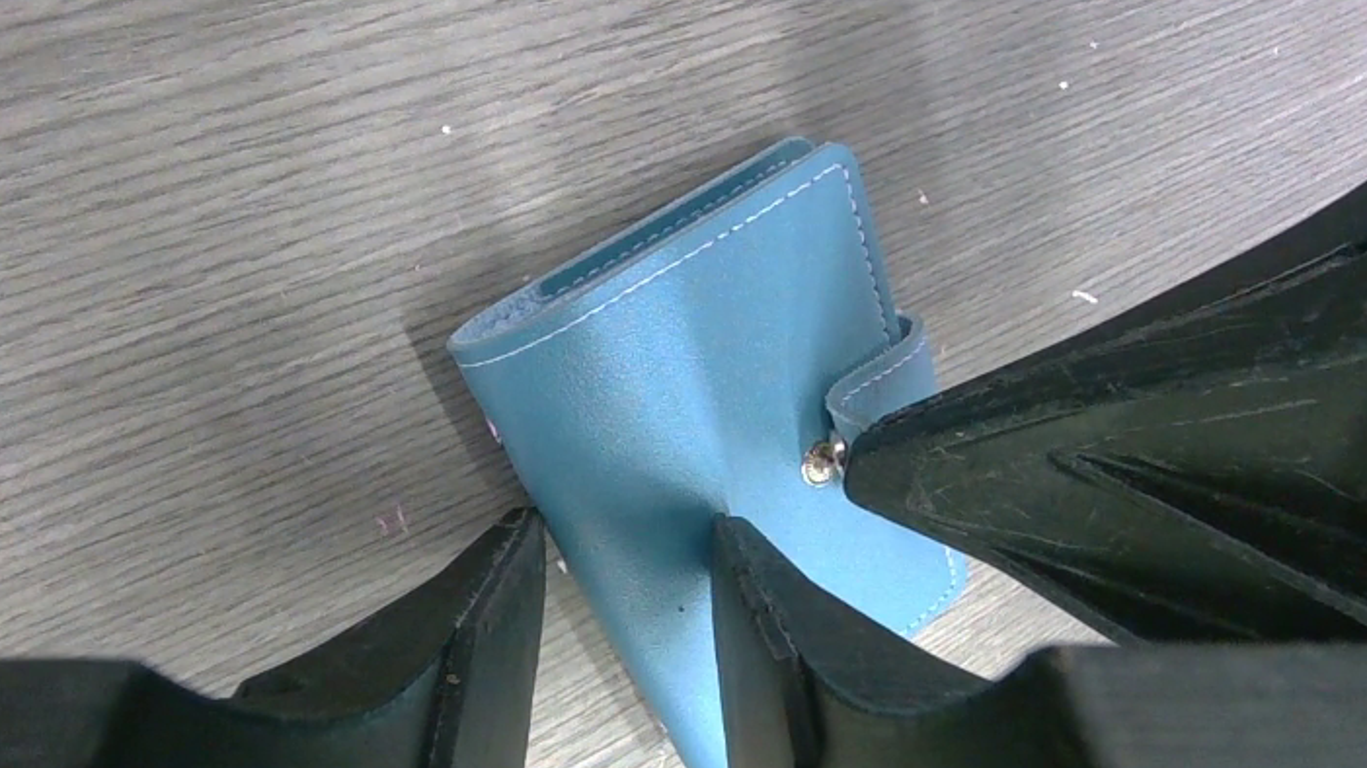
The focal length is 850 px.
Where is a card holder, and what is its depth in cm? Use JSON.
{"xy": [708, 349], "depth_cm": 13.7}
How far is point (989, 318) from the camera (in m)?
0.192
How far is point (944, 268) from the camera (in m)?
0.182
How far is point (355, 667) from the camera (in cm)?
7.9
